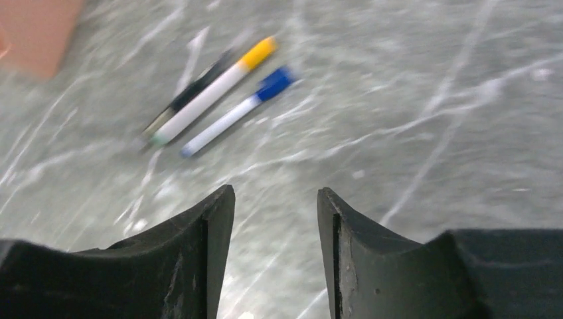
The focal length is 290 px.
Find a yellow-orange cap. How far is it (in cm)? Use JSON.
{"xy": [266, 46], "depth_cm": 23.0}
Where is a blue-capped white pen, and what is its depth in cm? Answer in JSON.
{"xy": [280, 79], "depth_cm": 22.0}
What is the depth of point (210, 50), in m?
0.250
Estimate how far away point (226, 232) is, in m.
0.132
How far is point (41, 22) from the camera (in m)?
0.256
